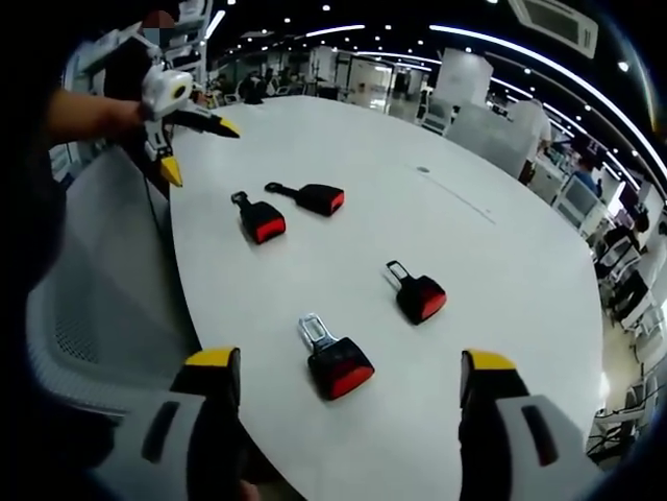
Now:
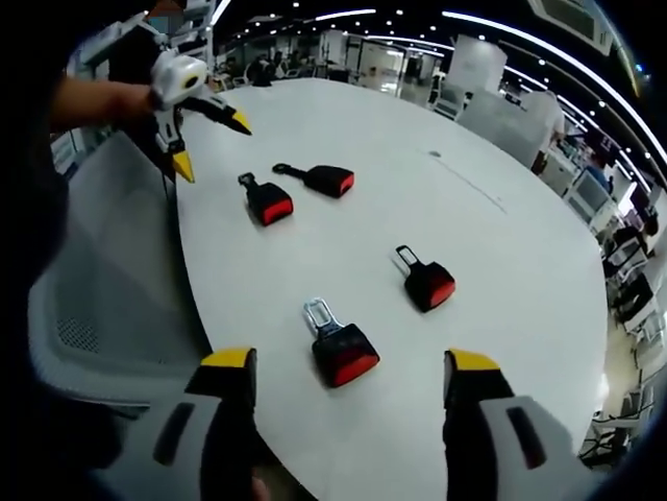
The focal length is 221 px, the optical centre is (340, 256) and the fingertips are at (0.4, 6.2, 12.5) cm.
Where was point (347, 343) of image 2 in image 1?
[342, 356]
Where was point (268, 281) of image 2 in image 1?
[262, 298]
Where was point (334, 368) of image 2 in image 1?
[330, 381]
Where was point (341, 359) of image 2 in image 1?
[337, 371]
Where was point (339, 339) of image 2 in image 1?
[334, 353]
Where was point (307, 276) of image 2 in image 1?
[301, 292]
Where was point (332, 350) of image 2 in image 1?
[328, 363]
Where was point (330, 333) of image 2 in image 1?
[325, 347]
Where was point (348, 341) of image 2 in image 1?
[343, 354]
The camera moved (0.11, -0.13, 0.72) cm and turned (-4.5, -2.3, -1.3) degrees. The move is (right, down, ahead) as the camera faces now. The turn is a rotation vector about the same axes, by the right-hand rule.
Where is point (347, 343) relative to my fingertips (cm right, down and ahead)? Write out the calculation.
In image 1: (342, 356)
Lens distortion: small
Corrected for the turn = (342, 356) rotated by (4.5, 2.3, 1.3) degrees = (349, 336)
Shift in y = 336 - 343 = -7 px, too small to triangulate
Estimated depth ~ 18.2 cm
Right of the camera ~ 0.6 cm
Down from the camera ~ 7.6 cm
From the fingertips = (right, down, depth) - fingertips = (0.6, 7.6, 18.2) - (0.4, 6.2, 12.5) = (0.2, 1.4, 5.7) cm
Is that point where the fingertips would close? no
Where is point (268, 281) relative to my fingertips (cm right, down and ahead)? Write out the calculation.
In image 1: (262, 298)
Lens distortion: small
Corrected for the turn = (262, 298) rotated by (4.5, 2.3, 1.3) degrees = (272, 278)
Shift in x = 272 - 268 = 4 px, too small to triangulate
Estimated depth ~ 23.7 cm
Right of the camera ~ -8.1 cm
Down from the camera ~ 2.8 cm
From the fingertips = (right, down, depth) - fingertips = (-8.1, 2.8, 23.7) - (0.4, 6.2, 12.5) = (-8.5, -3.4, 11.2) cm
Is that point where the fingertips would close? no
